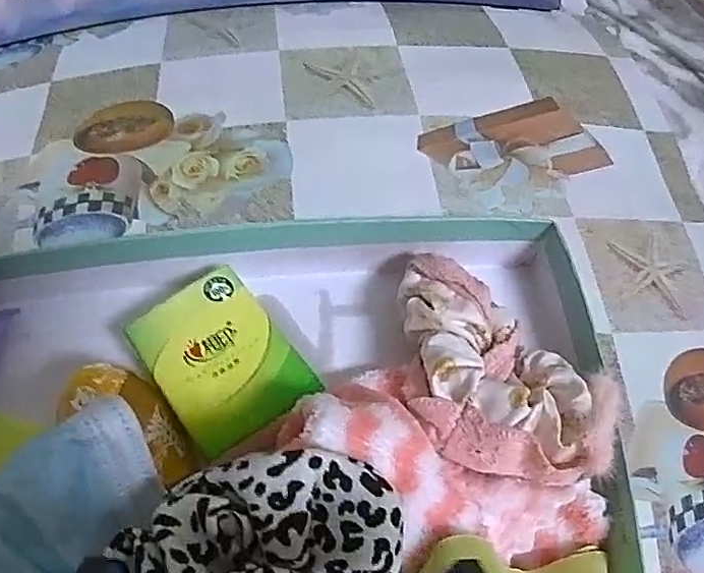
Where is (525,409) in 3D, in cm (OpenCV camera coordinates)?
(5.6, 3.7, 19.0)

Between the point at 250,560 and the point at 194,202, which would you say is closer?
the point at 250,560

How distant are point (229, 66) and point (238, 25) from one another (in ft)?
0.138

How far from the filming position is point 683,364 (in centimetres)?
25.2

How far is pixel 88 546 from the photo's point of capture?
14.7 cm

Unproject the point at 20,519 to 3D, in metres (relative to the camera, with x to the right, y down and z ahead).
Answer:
(-0.084, 0.057, 0.134)

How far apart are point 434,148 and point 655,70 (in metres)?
0.189

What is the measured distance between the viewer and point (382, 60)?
33.6 centimetres

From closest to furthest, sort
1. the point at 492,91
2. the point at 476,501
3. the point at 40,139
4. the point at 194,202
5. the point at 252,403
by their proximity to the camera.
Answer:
the point at 476,501, the point at 252,403, the point at 194,202, the point at 40,139, the point at 492,91

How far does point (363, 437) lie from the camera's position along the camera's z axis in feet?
0.541

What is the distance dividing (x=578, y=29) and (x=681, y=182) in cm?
13.1

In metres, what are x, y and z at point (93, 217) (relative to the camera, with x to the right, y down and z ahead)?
(-0.119, -0.036, 0.273)

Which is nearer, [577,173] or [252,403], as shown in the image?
[252,403]

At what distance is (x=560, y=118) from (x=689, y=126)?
0.095 metres

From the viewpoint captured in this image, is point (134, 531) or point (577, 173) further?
point (577, 173)

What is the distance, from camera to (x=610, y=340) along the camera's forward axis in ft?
0.838

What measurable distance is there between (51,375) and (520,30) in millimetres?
330

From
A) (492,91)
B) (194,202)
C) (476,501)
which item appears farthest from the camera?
(492,91)

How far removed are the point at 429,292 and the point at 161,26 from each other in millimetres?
255

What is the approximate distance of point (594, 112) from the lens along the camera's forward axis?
327mm

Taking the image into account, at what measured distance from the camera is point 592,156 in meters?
0.311

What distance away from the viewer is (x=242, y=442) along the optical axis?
19.6 cm

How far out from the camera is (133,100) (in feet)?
1.035
